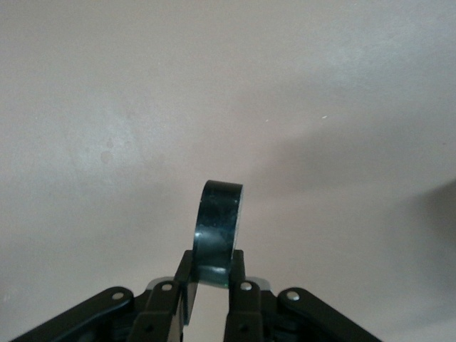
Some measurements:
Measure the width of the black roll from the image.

Approximately 2.0 centimetres.

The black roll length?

Approximately 5.2 centimetres.

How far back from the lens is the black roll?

Approximately 13.1 centimetres.

